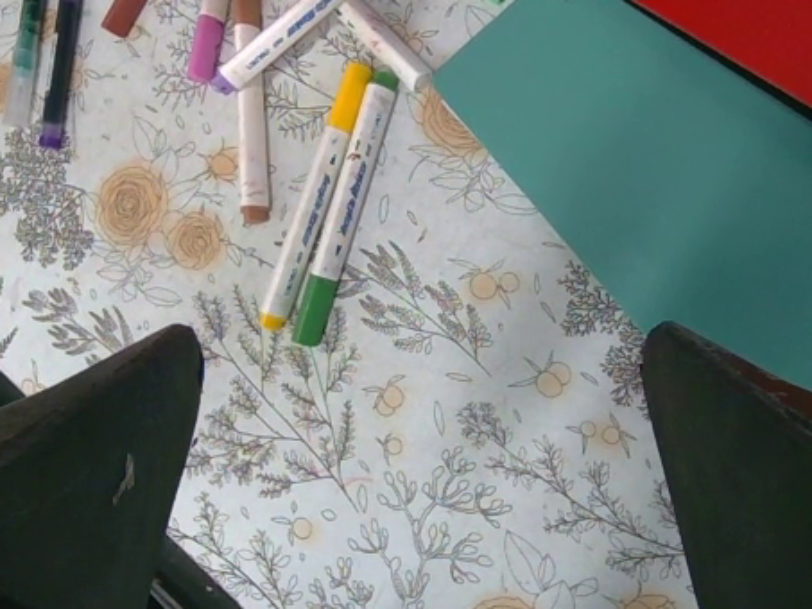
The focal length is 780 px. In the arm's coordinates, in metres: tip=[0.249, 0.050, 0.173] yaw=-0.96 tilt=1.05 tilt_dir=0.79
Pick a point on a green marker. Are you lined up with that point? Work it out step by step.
Green marker: at (352, 190)
Where the gripper would land if lowered straight down: (549, 350)
Offset right in the picture ~ -0.082 m
Offset up in the picture ~ 0.068 m
Picture right, in the arm's axes = (cos(yaw), sin(yaw)) = (cos(-0.96), sin(-0.96)) = (0.574, -0.819)
Picture up, in the arm's axes = (-sin(yaw), cos(yaw)) = (0.819, 0.574)
Move = offset right * picture right + offset up * picture up = -0.082 * (0.574, -0.819) + 0.068 * (0.819, 0.574) = (0.009, 0.106) m
Target = tip + move = (0.249, 0.050) + (0.009, 0.106) = (0.258, 0.156) m
Length of the move = sqrt(0.009**2 + 0.106**2) = 0.106 m
Lined up (within 0.02 m)? 0.106 >= 0.02, so no
